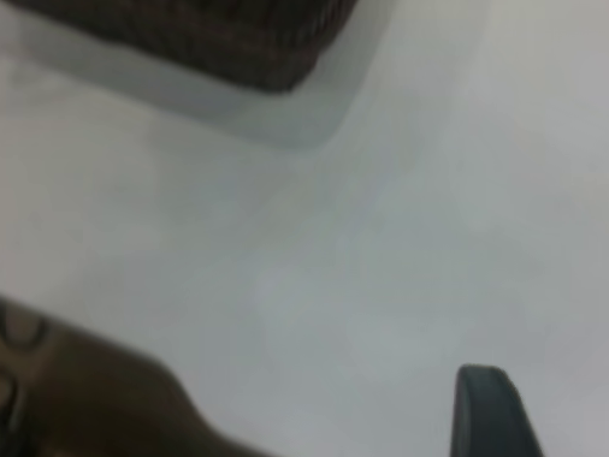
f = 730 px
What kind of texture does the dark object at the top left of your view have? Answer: A woven, ribbed texture
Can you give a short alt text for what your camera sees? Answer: A blurry view of a mostly bare pale surface with a dark woven item at the upper left.
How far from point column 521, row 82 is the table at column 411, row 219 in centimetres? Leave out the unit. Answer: 13.3
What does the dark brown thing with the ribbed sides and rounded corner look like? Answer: A woven basket
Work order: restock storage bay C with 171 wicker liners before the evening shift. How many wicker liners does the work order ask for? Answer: 171 liners
